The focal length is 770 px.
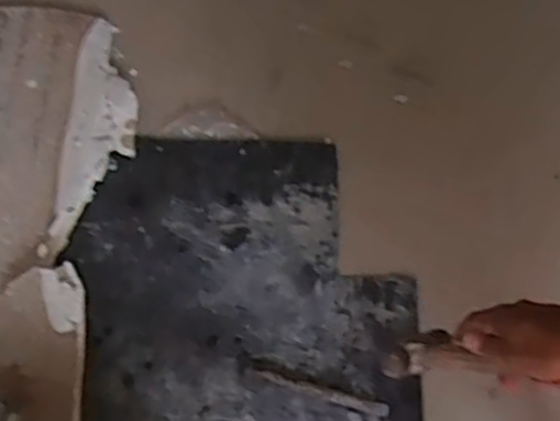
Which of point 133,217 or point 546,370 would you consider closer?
point 546,370

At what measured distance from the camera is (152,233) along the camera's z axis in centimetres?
110.3

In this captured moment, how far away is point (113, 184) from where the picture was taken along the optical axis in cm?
112.2

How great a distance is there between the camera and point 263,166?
44.70 inches

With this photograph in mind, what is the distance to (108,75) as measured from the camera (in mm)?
1121

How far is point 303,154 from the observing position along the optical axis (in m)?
1.139

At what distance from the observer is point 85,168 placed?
1078mm

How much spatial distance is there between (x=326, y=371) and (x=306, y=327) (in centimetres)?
6.4

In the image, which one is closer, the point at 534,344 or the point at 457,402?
the point at 534,344

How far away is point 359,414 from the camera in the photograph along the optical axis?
1048 millimetres

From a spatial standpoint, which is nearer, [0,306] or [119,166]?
[0,306]

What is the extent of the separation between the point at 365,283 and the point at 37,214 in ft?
1.498

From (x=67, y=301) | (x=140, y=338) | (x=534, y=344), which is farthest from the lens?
(x=140, y=338)

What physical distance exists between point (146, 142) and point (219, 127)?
10.9 cm

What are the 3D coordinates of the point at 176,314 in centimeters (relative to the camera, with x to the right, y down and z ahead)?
(-14.1, 14.1, 107.4)

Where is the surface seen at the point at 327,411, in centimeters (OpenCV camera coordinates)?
(6.3, 26.5, 104.7)

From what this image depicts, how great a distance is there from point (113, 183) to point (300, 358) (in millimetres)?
364

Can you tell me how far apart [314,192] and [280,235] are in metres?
0.081

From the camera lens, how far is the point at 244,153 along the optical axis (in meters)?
1.142

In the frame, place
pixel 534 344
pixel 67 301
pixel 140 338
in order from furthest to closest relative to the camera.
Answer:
1. pixel 140 338
2. pixel 67 301
3. pixel 534 344

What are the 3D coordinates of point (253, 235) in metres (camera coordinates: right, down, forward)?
(-0.038, 0.034, 1.108)

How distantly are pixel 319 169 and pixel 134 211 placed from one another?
27.3 cm

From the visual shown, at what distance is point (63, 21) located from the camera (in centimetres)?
115.1
